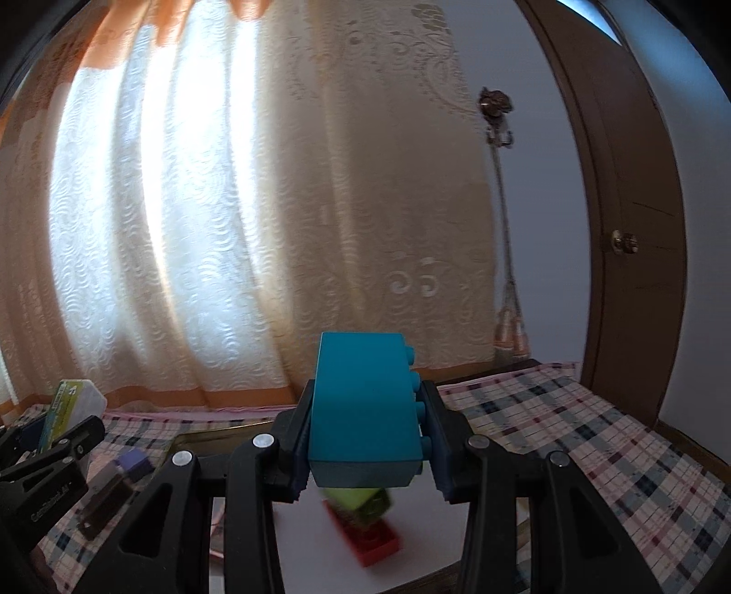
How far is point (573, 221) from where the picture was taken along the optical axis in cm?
45.3

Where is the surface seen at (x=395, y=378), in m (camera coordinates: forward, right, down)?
(0.110, 0.011, 0.025)

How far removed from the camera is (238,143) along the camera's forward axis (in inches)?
11.65

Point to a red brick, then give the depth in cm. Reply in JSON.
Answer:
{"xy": [365, 539], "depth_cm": 14.5}

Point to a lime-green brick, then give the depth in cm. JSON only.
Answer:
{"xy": [361, 502], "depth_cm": 14.8}

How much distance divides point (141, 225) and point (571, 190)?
0.775m

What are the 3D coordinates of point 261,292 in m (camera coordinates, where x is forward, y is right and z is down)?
(0.343, -0.139, -0.029)

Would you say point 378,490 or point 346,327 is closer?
point 378,490

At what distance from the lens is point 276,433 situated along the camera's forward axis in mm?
83

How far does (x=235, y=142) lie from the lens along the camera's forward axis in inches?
11.44

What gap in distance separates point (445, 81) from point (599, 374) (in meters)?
0.757

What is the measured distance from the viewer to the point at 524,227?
16.92 inches

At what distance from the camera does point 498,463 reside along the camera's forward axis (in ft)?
0.217

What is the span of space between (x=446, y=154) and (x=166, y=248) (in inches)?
15.41

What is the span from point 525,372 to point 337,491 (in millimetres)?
356

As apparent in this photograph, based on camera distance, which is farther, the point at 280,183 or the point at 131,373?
the point at 131,373

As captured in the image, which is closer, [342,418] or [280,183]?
[342,418]

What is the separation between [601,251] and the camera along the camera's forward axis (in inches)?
19.06

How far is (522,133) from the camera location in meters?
0.394

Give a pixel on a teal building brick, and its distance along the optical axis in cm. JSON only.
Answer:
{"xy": [363, 411], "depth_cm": 9.7}
